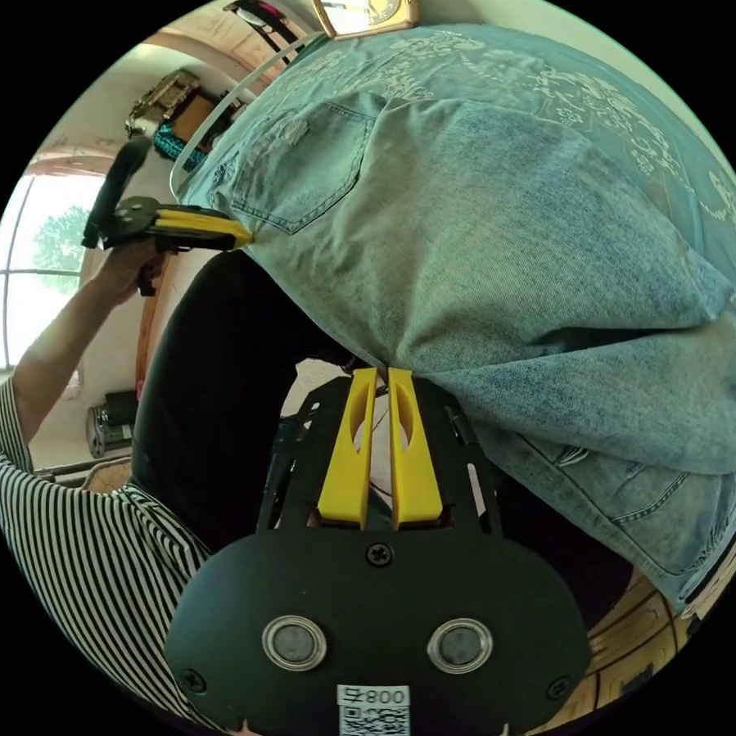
[request] Find the distance between pixel (336,540) and the camera. No need to be exact.
[reply] 2 inches
[request] Estimate the camera's range to pixel (306,471). No need to be exact.
[reply] 3 inches
[request] Is the distance from the camera to pixel (327,497) greater than the distance to pixel (228,282)?
[reply] no
